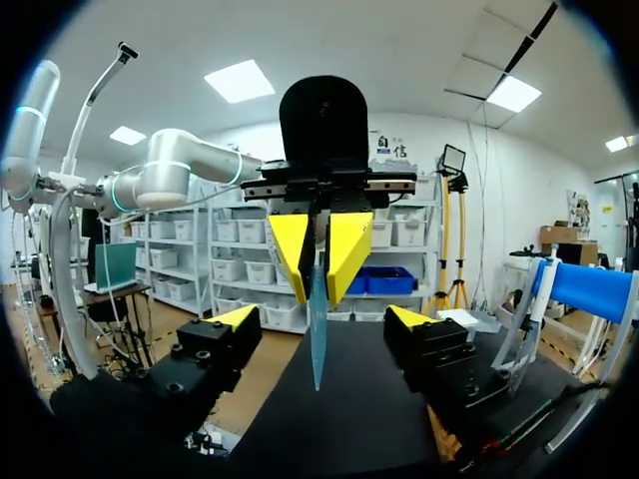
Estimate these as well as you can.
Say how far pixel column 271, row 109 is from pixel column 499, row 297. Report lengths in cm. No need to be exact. approx. 391 cm
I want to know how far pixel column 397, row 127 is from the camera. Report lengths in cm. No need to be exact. approx. 228 cm
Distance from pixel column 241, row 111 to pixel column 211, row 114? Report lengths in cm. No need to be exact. approx. 44 cm
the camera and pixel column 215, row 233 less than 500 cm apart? yep
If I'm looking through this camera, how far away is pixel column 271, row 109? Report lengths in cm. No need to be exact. approx. 231 cm
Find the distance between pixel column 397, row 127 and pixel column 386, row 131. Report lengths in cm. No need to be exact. approx. 16 cm
